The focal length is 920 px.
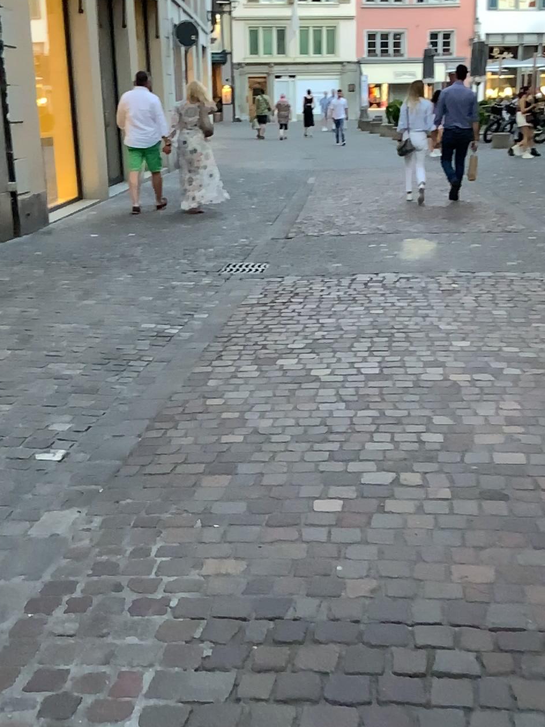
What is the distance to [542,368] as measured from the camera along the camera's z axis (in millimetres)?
4409

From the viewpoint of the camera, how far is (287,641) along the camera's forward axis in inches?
90.2

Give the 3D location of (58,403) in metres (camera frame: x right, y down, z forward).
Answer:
(-0.96, 0.18, 4.18)

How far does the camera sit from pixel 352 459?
3.43 metres

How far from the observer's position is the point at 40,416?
403 centimetres

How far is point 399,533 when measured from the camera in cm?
283

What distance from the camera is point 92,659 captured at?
2274 millimetres

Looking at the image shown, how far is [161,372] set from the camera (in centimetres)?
459

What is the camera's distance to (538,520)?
2.88 meters

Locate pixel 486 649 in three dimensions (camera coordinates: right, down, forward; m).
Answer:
(0.51, 0.68, 2.22)

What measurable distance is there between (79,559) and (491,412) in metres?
1.87

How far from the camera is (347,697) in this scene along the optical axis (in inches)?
81.6

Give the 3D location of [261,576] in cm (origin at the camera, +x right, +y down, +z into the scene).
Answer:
(-3, 59, 261)
